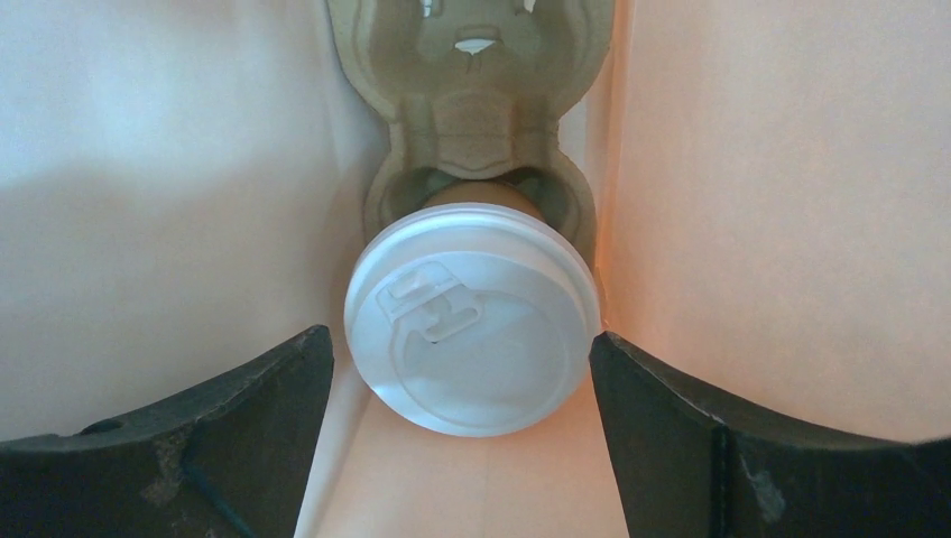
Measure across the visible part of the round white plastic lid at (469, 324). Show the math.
Real size ≈ 8.2 cm
Edge pixels: (437, 432), (504, 207)
Size in the image = √((504 - 437)² + (432 - 207)²) = 235 px
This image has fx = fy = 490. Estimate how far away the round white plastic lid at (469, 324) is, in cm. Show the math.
Distance = focal length × real size / size in the image = 490 × 8.2 / 235 = 17.1 cm
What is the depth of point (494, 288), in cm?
15.0
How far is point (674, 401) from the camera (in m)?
0.088
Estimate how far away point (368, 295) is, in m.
0.153
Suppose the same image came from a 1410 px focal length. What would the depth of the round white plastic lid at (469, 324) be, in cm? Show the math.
Distance = focal length × real size / size in the image = 1410 × 8.2 / 235 = 49.2 cm
